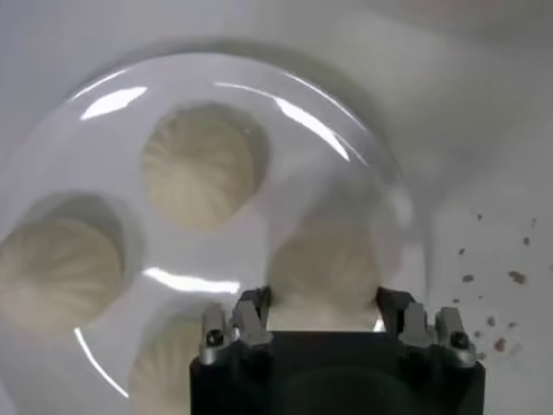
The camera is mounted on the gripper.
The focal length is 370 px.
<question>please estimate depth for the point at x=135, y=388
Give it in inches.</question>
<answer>around 9.9 in</answer>
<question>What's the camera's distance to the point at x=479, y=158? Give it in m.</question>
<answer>around 0.283 m</answer>
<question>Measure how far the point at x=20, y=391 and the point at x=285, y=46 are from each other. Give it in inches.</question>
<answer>around 12.5 in</answer>
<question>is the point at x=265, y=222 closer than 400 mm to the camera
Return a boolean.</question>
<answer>true</answer>
